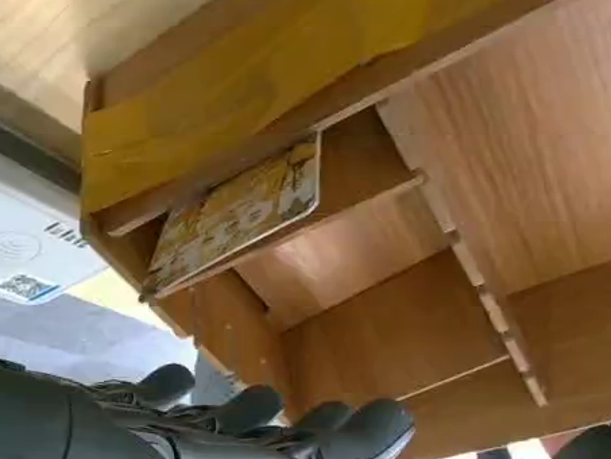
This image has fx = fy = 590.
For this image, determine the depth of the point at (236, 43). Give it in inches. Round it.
7 in.
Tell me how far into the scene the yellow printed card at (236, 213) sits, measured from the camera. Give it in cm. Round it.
15 cm.
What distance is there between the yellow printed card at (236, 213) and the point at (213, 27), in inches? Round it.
3 in.
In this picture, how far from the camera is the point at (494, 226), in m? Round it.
0.23 m.
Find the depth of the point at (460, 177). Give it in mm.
219 mm.
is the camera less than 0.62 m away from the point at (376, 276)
Yes.
